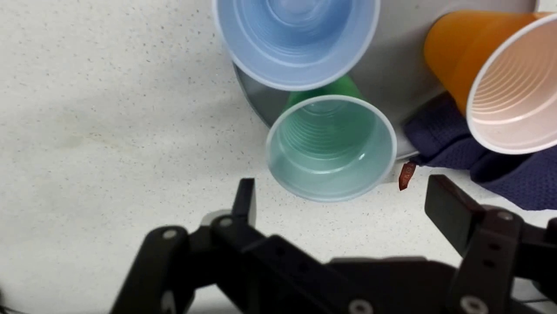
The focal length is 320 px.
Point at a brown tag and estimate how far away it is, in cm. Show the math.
Pixel: (407, 175)
Endpoints: (400, 190), (411, 161)
Span in the image = √((411 − 400)² + (190 − 161)²) = 31 px
Physical span ≈ 3.6 cm
Distance = focal length × physical span / span in the image = 320 × 3.6 / 31 = 37.2 cm
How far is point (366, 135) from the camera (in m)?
0.257
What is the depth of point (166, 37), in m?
0.304
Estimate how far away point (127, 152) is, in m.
0.379
